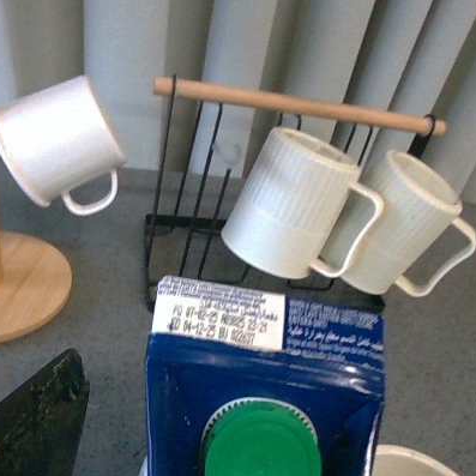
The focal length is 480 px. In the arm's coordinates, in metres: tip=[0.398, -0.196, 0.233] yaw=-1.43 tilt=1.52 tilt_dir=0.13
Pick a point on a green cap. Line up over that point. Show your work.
Green cap: pixel (260, 465)
Going straight down, the gripper lands at: (242, 437)
Error right in the picture ≈ 0.007 m
Error up in the picture ≈ -0.004 m
Picture right, in the arm's axes = (cos(yaw), sin(yaw)) = (cos(-1.43), sin(-1.43)) = (0.140, -0.990)
Picture up, in the arm's axes = (-sin(yaw), cos(yaw)) = (0.990, 0.140)
Move = error right · picture right + error up · picture up = 0.007 · (0.140, -0.990) + (-0.004) · (0.990, 0.140) = (-0.003, -0.007) m
New position = tip + move = (0.398, -0.196) + (-0.003, -0.007) = (0.395, -0.203) m
Length of the move = √((-0.003)² + (-0.007)²) = 0.008 m
Already lined up (within 0.02 m)? 0.008 < 0.02, so yes
